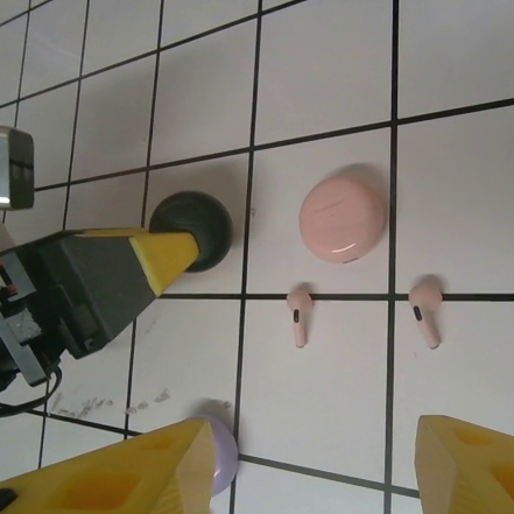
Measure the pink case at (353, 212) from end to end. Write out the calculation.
Physical size: about 5.2 cm
Edges: (298, 224), (388, 206)
Size in the image = sqrt((388 - 298)^2 + (224 - 206)^2) = 92 px
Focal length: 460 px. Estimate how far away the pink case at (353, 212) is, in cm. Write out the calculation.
Depth = focal length * physical size / size in the image = 460 * 5.2 / 92 = 26.0 cm
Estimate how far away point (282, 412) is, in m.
0.275
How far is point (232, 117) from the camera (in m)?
0.324
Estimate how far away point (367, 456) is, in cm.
24.7
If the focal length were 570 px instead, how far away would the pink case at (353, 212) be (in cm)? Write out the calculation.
Depth = focal length * physical size / size in the image = 570 * 5.2 / 92 = 32.2 cm
